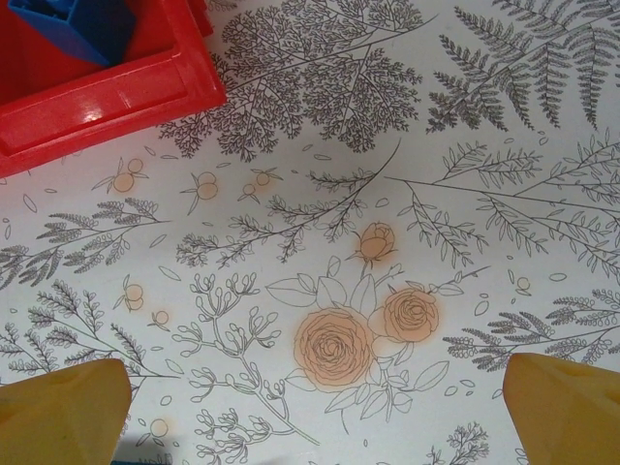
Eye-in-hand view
[request] Aligning with the blue lego located at (x=91, y=29). Lateral correction? Vertical correction?
[reply] Left: 0.108 meters, up: 0.084 meters
[request] Would a 0.06 meters advance of the TCP along its approach vector fall short of the blue lego located at (x=91, y=29)? True or false?
[reply] True
